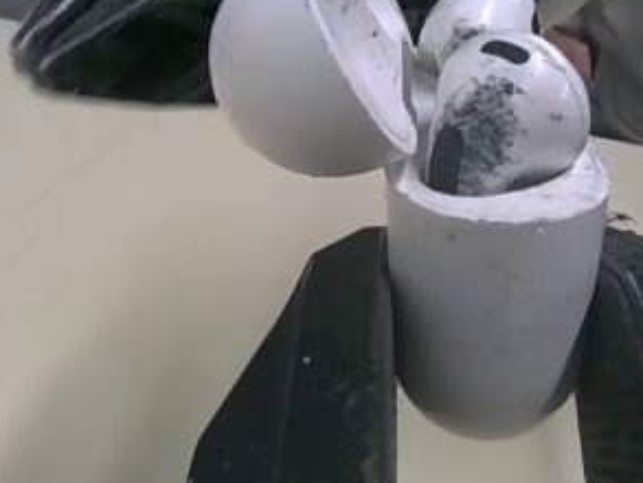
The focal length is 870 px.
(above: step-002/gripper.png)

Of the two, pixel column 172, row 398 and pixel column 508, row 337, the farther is pixel column 172, row 398.
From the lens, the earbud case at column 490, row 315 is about 0.075 m away.
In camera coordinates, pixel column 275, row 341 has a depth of 0.073 m.
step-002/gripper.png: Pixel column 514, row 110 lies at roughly 0.073 m from the camera.
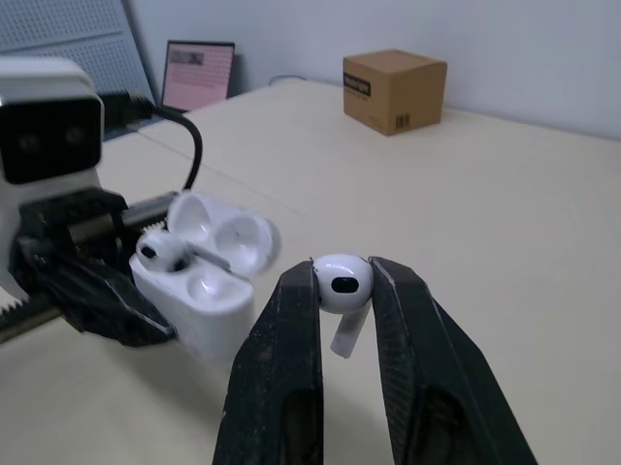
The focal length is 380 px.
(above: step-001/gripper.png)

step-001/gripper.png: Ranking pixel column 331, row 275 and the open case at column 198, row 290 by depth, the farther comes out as the open case at column 198, row 290.
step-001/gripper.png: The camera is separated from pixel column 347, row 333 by 0.103 m.
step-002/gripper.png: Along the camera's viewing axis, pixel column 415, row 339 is 0.082 m out.
